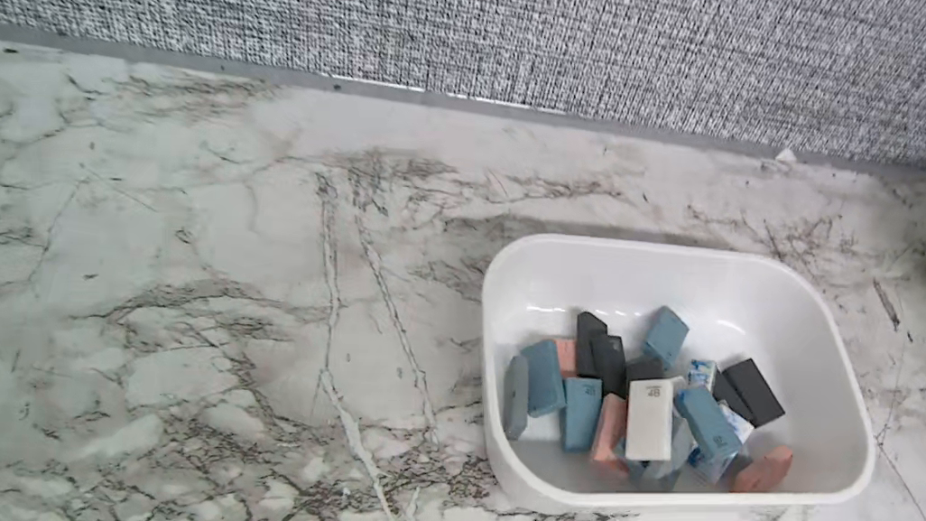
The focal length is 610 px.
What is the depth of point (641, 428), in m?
0.350
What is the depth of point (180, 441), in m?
0.336
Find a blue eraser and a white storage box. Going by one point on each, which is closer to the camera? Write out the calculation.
Blue eraser: at (543, 352), depth ~ 39.3 cm
White storage box: at (754, 311), depth ~ 43.8 cm
Depths: 39.3 < 43.8
Closer to the camera: blue eraser
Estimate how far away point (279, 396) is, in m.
0.361
